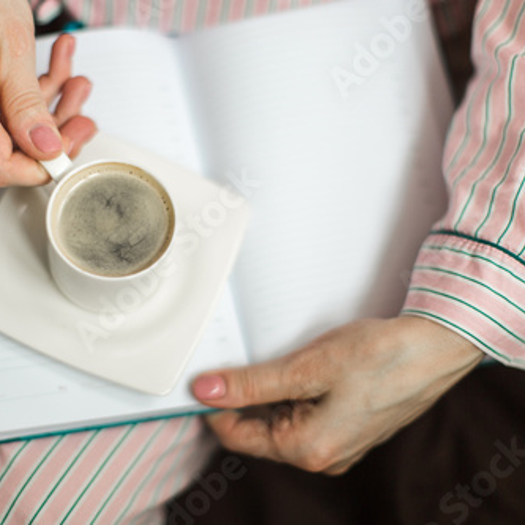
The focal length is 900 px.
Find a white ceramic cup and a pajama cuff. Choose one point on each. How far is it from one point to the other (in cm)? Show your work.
White ceramic cup: at (87, 279), depth ≈ 40.8 cm
Pajama cuff: at (491, 300), depth ≈ 43.2 cm
Gap in the image plane ≈ 19.1 cm
Depth gap = 43.2 - 40.8 = 2.4 cm
Total distance = √(gap in the image plane² + depth gap²) = √(19.1² + 2.4²) = 19.3 cm
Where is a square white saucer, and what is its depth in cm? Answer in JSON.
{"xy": [122, 330], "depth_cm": 45.0}
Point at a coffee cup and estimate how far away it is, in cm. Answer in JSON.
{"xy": [106, 230], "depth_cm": 42.3}
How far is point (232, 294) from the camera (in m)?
0.482
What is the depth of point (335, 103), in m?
0.503
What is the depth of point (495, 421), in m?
0.507
